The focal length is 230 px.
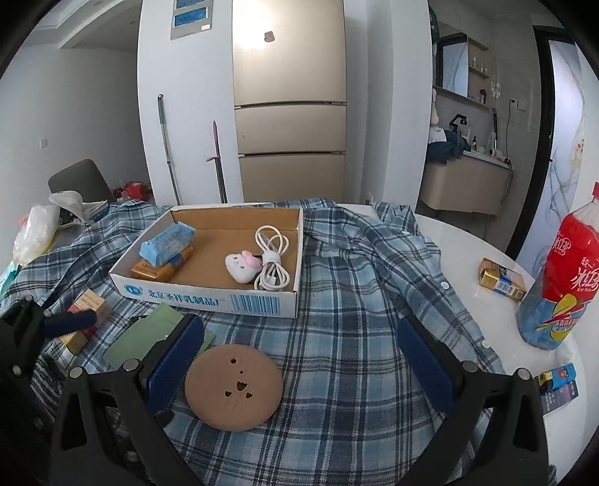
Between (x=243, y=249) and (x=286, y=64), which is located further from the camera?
(x=286, y=64)

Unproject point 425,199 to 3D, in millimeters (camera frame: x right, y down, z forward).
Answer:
(815, -321, 1291)

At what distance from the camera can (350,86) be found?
123.7 cm

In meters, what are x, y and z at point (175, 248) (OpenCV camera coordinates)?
(-0.168, -0.002, 0.282)

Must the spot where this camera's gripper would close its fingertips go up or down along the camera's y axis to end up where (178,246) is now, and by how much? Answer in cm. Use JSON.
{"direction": "up", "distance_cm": 4.1}

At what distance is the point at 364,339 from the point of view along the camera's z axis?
0.207 meters

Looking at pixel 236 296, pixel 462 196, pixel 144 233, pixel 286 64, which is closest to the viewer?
pixel 236 296

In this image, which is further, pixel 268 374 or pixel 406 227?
pixel 406 227

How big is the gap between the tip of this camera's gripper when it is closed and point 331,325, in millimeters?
108

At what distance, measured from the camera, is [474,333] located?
0.185 m

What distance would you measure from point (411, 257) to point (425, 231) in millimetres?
164

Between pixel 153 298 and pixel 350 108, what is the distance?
1592 millimetres

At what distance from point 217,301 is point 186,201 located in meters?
1.745

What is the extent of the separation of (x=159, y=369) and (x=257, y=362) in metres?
0.121

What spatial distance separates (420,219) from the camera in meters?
0.424

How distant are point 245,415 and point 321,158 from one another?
108.1cm

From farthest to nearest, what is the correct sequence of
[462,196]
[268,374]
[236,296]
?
[462,196] > [236,296] > [268,374]

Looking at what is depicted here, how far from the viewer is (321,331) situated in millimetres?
216

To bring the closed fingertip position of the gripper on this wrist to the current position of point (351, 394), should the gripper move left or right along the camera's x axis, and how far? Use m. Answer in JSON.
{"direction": "right", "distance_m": 0.042}

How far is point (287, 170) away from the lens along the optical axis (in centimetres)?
108.0

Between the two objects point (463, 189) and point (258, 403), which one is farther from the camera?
point (463, 189)

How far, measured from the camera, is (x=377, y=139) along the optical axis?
1228mm

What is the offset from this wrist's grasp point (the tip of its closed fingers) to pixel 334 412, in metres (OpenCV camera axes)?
(0.027, 0.091, 0.017)

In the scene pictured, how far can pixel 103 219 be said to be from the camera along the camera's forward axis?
1.166 ft

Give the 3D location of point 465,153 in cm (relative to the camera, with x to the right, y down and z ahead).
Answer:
(98.3, -56.7, 100.8)

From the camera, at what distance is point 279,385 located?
0.157 metres

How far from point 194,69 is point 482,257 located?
182.2 centimetres
